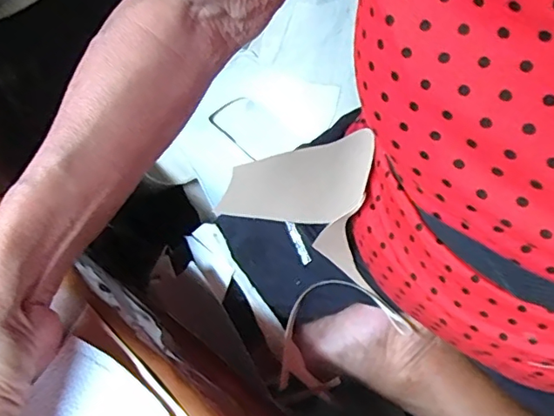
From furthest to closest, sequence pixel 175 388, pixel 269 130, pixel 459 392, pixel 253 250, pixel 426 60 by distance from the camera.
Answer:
1. pixel 269 130
2. pixel 253 250
3. pixel 459 392
4. pixel 175 388
5. pixel 426 60

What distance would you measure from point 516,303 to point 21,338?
0.26 meters

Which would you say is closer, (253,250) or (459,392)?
(459,392)

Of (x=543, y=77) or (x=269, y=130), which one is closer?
(x=543, y=77)

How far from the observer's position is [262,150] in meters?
0.74

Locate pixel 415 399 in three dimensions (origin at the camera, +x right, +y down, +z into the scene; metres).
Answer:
(0.112, 0.154, 0.429)

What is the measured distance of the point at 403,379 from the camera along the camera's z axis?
0.43m

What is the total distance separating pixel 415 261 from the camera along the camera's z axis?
0.34 meters

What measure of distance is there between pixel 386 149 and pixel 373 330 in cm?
21.5

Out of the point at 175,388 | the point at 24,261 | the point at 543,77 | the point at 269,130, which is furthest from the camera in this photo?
the point at 269,130

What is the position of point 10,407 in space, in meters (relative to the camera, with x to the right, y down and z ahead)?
(-0.118, 0.088, 0.246)

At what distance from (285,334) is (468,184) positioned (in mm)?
246

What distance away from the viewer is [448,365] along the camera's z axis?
42.4 centimetres

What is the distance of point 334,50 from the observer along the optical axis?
0.69m

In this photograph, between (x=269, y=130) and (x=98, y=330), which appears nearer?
(x=98, y=330)

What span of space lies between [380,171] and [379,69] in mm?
128

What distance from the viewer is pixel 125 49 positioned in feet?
0.95

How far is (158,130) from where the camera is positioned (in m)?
0.31

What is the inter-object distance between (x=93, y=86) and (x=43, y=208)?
2.77 inches

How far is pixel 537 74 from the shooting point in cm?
19.6

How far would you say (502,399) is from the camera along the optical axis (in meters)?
0.41

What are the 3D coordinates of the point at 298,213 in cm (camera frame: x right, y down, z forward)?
(1.8, 0.4, 42.9)

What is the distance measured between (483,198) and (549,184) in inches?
1.16
